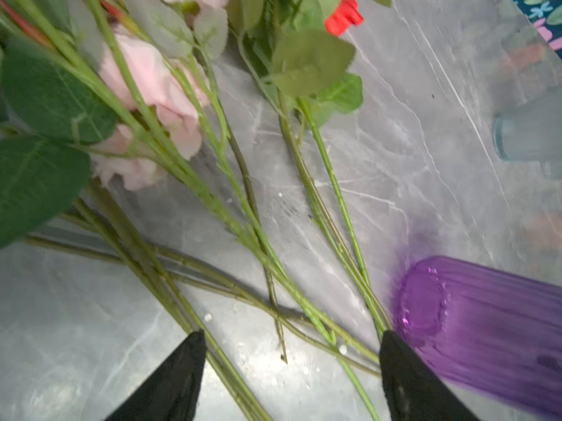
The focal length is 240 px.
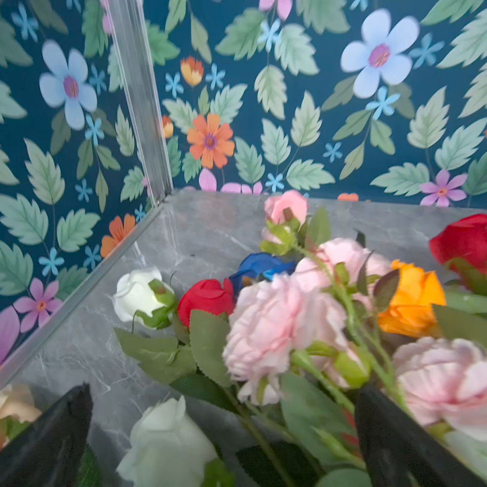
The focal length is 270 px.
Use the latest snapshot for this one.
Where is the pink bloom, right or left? Right
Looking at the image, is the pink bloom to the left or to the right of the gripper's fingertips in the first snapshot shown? Left
